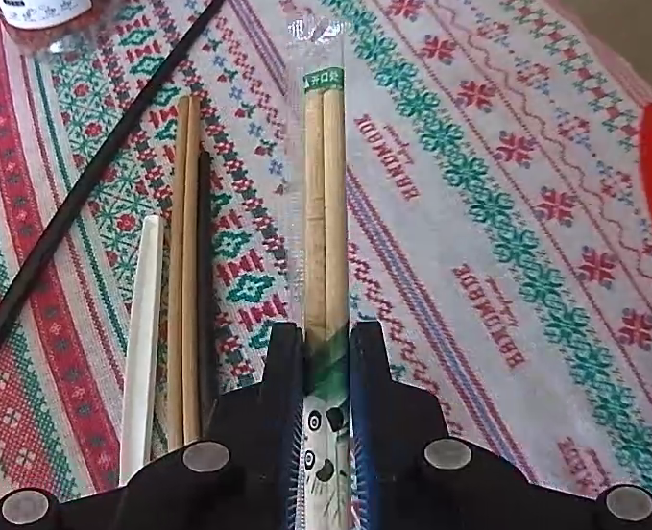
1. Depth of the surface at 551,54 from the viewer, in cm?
24.5 cm.
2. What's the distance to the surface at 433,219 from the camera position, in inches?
8.4 in.
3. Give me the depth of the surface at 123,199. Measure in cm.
21.1 cm.
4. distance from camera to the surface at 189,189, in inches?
8.2 in.
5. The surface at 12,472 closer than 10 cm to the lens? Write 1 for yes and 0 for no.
0
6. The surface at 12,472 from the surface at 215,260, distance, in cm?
10.5 cm.
